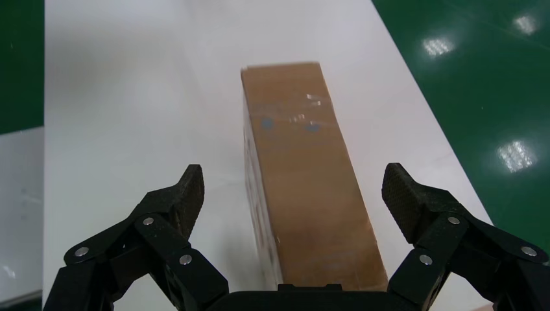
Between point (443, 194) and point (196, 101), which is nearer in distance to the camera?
point (443, 194)

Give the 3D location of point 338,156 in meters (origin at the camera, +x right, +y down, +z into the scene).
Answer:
(0.035, -0.001, 0.159)

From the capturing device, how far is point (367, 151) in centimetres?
37.5

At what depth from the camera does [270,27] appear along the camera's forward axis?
0.44 meters

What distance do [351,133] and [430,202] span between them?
0.28 metres

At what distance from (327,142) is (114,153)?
29.5 cm

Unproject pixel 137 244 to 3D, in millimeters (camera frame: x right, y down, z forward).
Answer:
(-47, 29, 96)

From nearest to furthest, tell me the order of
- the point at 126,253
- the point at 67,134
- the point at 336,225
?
the point at 126,253 < the point at 336,225 < the point at 67,134

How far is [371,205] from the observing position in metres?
0.35

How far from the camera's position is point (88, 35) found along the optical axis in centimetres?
41.4

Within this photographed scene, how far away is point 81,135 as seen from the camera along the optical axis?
0.35 m

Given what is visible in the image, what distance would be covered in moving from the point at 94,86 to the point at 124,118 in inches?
2.77

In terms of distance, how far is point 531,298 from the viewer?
78mm

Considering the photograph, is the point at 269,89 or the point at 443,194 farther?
the point at 269,89

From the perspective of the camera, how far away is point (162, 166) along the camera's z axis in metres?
0.34

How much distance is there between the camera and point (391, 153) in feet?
1.23

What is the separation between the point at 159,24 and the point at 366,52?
32.0cm

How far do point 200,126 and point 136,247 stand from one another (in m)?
0.29

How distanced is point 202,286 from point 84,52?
45.8cm

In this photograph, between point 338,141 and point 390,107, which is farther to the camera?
point 390,107

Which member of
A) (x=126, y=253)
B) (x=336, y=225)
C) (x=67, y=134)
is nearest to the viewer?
(x=126, y=253)

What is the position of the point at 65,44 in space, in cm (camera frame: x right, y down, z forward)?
(-30.7, -16.6, 40.6)

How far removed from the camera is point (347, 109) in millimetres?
394
